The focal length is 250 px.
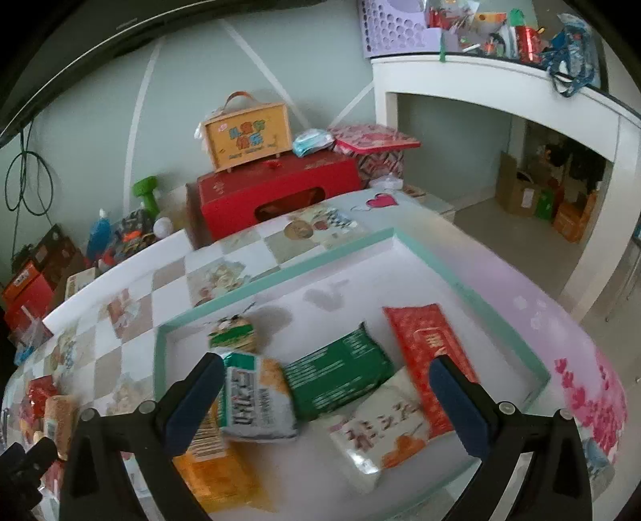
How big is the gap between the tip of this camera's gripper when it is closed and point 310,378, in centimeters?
4.6

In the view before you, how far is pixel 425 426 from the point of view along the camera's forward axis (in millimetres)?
132

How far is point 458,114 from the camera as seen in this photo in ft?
2.608

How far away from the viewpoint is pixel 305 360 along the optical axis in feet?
0.566

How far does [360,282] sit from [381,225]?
117 mm

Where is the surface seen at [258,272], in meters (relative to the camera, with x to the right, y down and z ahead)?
(-0.082, -0.013, 0.296)

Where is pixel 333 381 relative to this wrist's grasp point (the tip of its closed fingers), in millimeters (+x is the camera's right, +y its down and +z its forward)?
(5, 31, 30)

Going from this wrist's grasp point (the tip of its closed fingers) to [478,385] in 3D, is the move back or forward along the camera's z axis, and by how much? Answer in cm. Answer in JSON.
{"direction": "back", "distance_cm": 5.6}

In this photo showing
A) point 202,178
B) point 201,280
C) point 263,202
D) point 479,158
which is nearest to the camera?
point 201,280

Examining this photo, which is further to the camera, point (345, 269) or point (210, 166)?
point (210, 166)

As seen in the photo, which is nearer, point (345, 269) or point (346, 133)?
point (345, 269)

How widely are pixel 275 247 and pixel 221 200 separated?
173 mm

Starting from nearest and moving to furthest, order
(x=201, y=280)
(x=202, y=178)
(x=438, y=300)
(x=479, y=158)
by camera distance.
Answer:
(x=438, y=300) < (x=201, y=280) < (x=202, y=178) < (x=479, y=158)

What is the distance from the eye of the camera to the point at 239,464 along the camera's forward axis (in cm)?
11.8

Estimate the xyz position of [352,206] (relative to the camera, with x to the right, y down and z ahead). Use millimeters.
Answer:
(44, -120, 377)

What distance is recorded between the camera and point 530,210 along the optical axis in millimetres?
1087

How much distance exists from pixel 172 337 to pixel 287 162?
0.432 m

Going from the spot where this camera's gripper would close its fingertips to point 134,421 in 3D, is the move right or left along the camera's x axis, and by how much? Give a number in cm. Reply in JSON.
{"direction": "left", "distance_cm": 6.1}

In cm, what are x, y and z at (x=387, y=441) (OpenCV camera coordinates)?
(3.9, 9.9, 12.8)

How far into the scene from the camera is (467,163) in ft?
3.288

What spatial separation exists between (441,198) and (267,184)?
3.145 feet

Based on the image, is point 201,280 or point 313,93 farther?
point 313,93

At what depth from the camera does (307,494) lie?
0.406ft

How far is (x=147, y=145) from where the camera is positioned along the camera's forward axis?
427mm

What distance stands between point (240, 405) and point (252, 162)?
0.559 metres

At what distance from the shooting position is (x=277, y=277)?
0.811 ft

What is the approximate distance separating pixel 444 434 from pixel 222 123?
619 mm
